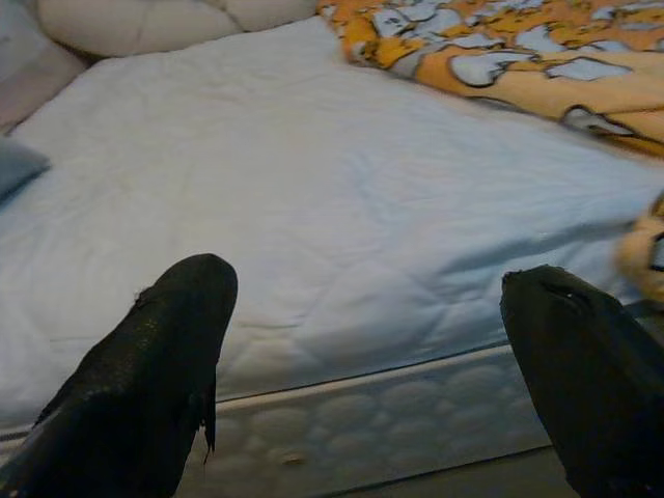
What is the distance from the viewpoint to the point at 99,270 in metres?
0.449

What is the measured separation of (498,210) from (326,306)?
20.3cm

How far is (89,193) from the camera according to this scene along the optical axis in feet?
1.907

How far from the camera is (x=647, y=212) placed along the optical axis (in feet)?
1.282

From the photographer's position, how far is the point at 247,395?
1.307 feet

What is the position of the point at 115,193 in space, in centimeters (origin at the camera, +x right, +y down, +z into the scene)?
(-29.0, -7.7, 57.2)

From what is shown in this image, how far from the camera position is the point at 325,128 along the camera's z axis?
0.641 meters

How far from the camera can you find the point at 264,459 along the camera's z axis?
450 mm

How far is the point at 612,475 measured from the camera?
64mm

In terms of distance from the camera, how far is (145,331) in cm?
6.7

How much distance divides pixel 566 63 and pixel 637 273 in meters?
0.374

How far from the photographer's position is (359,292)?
39.1 centimetres

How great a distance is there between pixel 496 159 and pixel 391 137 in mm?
148

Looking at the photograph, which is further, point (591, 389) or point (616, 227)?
point (616, 227)

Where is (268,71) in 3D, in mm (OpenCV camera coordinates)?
(-131, -378, 891)

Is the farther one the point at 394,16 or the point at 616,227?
the point at 394,16

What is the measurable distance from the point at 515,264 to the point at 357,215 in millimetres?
166

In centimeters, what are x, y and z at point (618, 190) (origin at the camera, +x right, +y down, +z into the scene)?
(29.0, -6.0, 42.1)

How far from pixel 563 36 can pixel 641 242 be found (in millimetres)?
559

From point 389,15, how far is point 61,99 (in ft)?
2.504

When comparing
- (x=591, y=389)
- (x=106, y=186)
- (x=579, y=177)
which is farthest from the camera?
(x=106, y=186)

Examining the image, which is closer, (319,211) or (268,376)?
(268,376)

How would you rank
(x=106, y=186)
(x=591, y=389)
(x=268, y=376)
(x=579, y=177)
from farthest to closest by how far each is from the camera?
(x=106, y=186) → (x=579, y=177) → (x=268, y=376) → (x=591, y=389)
